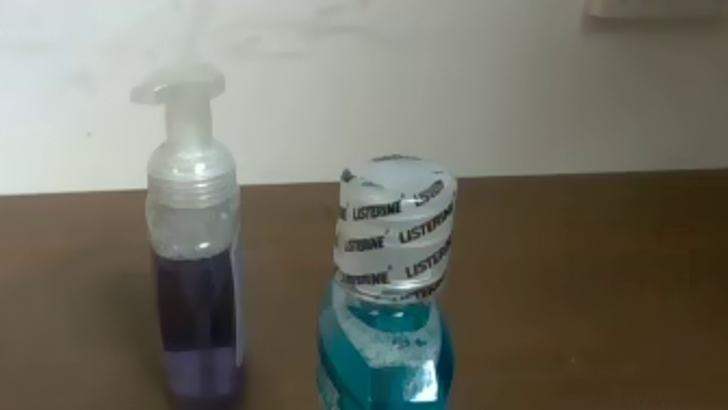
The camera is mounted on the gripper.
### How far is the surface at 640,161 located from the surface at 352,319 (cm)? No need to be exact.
approx 58 centimeters

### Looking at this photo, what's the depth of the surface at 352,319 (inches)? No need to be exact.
Maybe 8 inches.

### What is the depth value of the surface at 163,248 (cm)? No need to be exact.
Somewhere near 32 centimeters.

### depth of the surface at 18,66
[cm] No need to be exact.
About 55 centimeters.

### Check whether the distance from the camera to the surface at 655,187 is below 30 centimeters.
No

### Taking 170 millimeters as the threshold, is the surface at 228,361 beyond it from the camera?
Yes

